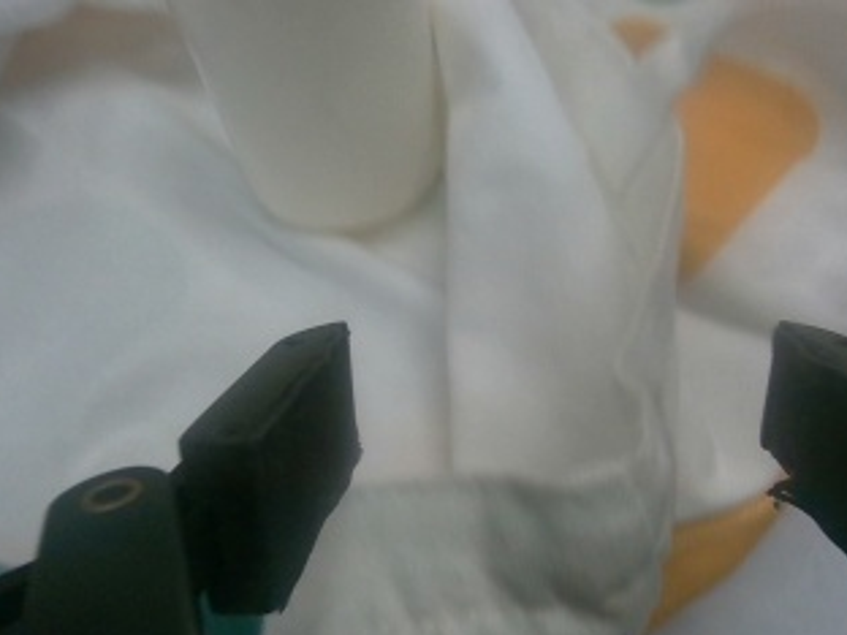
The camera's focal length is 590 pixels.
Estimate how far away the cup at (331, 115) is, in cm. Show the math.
Physical size ≈ 6.1 cm
Endpoints: (221, 115), (435, 115)
Apparent size = 435 − 221 = 214 px
Depth = focal length × physical size / apparent size = 590 × 6.1 / 214 = 16.8 cm
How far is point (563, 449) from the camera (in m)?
0.13
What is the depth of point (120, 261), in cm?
19.3
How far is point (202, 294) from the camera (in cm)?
18.5
